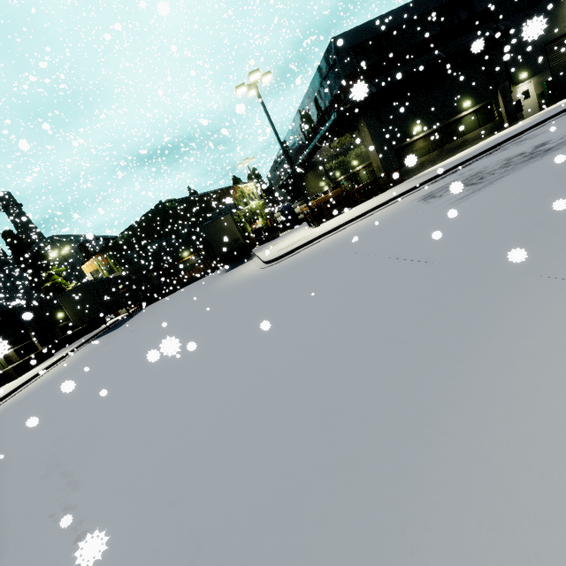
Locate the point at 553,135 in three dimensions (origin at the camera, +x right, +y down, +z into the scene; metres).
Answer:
(11.15, -6.08, 11.68)

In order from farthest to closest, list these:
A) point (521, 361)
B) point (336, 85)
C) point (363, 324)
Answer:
point (336, 85), point (363, 324), point (521, 361)

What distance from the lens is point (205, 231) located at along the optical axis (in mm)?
22297

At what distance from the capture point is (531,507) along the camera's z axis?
5.24 ft

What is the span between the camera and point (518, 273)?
12.2 feet

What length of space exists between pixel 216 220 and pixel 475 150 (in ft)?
59.8

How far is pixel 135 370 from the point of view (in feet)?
26.8

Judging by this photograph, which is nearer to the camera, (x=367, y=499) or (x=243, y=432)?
(x=367, y=499)

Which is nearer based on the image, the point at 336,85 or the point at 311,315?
the point at 311,315

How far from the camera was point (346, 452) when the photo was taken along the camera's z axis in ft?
8.11

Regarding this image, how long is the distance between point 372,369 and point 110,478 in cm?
371

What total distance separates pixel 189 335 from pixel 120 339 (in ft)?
30.5

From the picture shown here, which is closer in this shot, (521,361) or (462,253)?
(521,361)

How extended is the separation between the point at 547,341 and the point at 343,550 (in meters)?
2.42

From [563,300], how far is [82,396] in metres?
10.8

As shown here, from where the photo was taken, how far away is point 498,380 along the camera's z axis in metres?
2.40

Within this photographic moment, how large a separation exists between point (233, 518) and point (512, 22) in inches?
1335

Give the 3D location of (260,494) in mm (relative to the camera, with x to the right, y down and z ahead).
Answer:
(-196, 1845, 2465)

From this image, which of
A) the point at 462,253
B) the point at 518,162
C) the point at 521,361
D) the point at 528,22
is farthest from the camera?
the point at 518,162

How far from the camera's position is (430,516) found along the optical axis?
1.78m

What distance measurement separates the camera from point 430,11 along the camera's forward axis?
20.3 m

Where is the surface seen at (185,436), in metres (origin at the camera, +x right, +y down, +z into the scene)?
(-1.33, 2.09, 3.86)

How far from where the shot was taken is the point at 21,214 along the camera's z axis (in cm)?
5256
